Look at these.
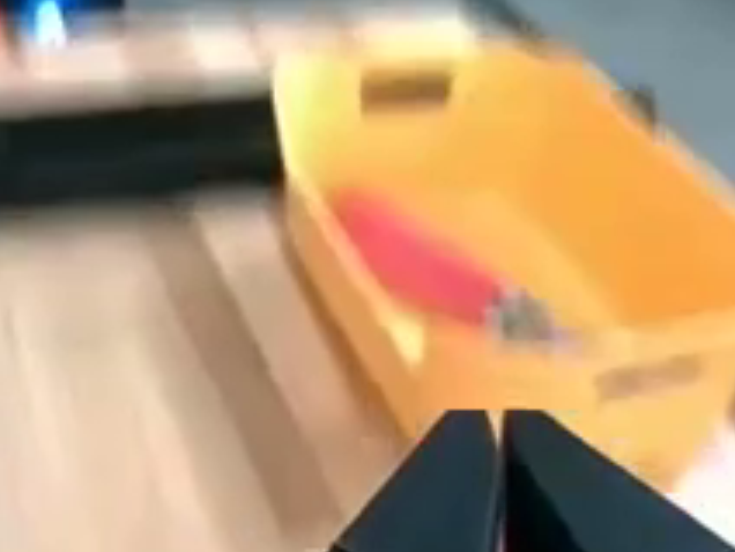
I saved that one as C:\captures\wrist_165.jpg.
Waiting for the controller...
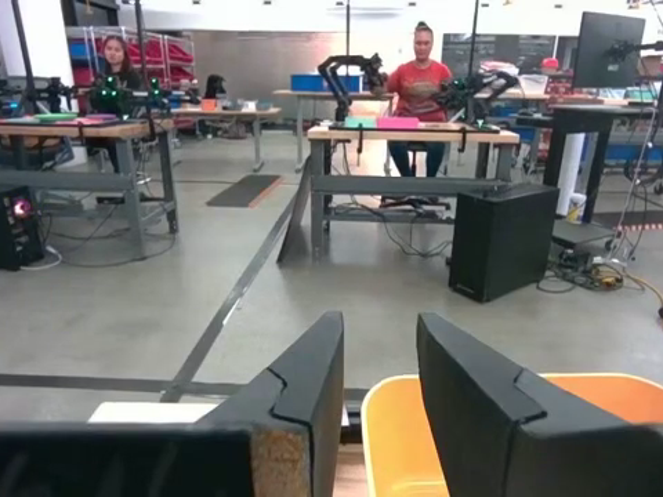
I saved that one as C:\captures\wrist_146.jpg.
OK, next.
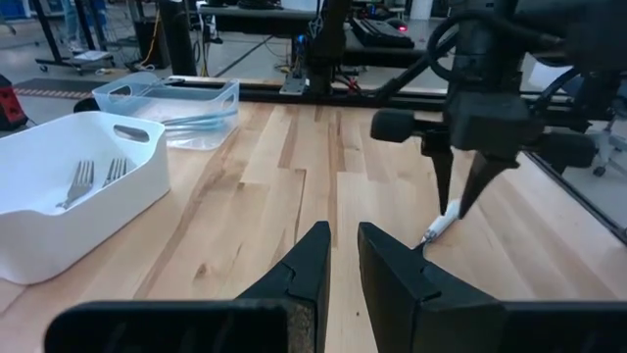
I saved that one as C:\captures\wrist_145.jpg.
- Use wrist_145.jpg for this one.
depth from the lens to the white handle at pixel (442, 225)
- About 0.354 m from the camera.
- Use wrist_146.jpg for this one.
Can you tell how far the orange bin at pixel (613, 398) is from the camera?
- 0.289 m.
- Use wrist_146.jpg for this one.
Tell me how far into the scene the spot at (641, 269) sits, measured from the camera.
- The camera is 2.755 m from the spot at (641, 269).
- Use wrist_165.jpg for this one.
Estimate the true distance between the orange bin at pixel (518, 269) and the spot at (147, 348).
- My estimate is 0.168 m.
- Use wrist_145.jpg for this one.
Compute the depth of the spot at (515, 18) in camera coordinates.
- 0.232 m or so.
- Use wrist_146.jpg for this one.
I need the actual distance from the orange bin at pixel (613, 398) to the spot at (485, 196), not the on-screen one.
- Around 2.058 m.
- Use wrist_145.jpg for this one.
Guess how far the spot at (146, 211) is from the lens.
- Its depth is about 0.364 m.
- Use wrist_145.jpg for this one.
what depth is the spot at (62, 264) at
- The depth is 0.281 m.
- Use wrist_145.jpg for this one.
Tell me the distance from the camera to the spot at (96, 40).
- Depth: 4.144 m.
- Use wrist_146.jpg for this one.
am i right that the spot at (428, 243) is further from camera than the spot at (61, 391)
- yes
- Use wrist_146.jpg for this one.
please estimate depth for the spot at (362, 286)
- It's roughly 2.558 m from the lens.
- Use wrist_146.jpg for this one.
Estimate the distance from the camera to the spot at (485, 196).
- Looks like 2.229 m.
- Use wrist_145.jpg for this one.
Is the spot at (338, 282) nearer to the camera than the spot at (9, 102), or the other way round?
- The spot at (338, 282), by the look of it.
